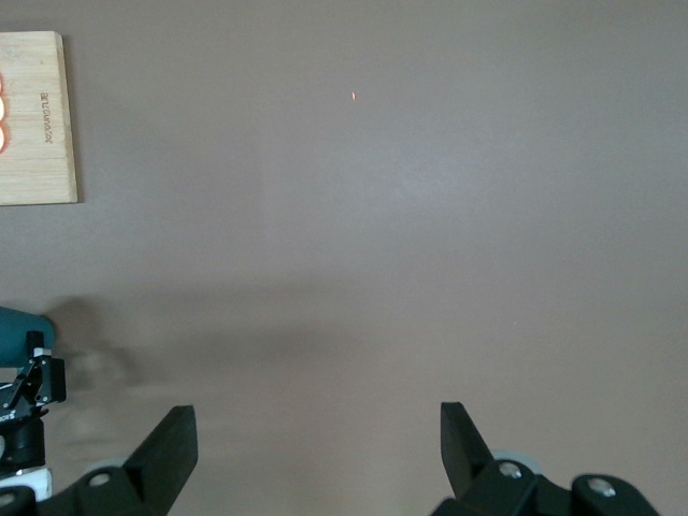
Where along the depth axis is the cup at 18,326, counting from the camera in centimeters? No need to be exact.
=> Its depth is about 55 centimeters.
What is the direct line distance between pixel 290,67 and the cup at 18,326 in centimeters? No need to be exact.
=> Close to 51 centimeters.
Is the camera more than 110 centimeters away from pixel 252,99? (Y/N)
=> N
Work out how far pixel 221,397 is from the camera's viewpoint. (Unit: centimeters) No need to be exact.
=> It's 64 centimeters away.
